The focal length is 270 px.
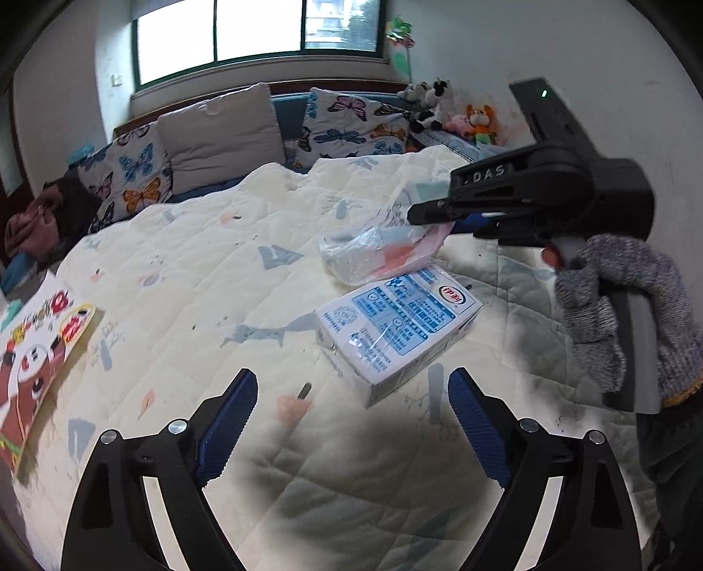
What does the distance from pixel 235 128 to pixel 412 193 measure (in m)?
1.246

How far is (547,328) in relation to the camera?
220 mm

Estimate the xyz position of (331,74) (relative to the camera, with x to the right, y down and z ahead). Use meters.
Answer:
(-0.139, -1.696, 1.519)

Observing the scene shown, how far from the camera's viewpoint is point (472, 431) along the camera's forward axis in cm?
8.6

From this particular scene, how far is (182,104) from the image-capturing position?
1153 millimetres

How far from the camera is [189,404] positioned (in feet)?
0.535

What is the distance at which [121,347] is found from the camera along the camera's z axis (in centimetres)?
18.5

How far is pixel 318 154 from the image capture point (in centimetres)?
120.5

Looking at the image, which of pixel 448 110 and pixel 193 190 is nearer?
pixel 193 190

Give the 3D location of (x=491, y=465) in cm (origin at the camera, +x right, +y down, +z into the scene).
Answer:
(4.6, 5.4, 6.7)

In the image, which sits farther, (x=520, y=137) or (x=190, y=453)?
(x=520, y=137)

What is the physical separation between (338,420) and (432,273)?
126 millimetres

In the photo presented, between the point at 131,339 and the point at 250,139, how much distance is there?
4.024ft

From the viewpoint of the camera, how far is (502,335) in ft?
0.700

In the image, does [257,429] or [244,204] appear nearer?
[257,429]

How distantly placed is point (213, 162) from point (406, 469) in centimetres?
137.7

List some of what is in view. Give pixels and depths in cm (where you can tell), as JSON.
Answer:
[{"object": "grey cushion", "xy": [220, 128], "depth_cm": 98.8}, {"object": "crumpled clear plastic bag", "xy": [374, 253]}, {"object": "cream quilt", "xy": [198, 264], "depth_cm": 25.8}, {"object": "cartoon picture book", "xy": [35, 352]}]

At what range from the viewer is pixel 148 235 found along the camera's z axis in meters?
0.294
